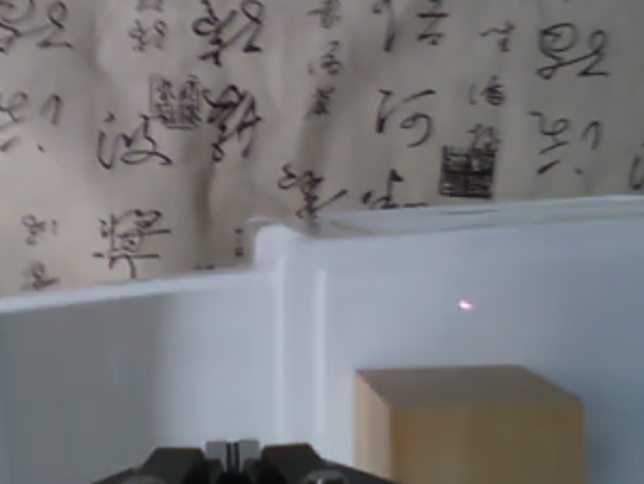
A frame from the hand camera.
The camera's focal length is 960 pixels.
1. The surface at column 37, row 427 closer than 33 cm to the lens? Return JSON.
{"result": false}
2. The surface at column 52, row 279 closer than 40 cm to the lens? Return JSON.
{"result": false}
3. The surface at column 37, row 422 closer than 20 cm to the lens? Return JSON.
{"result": false}
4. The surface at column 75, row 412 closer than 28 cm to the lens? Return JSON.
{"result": false}
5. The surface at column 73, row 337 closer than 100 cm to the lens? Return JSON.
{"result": true}
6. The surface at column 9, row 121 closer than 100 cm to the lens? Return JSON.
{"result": true}
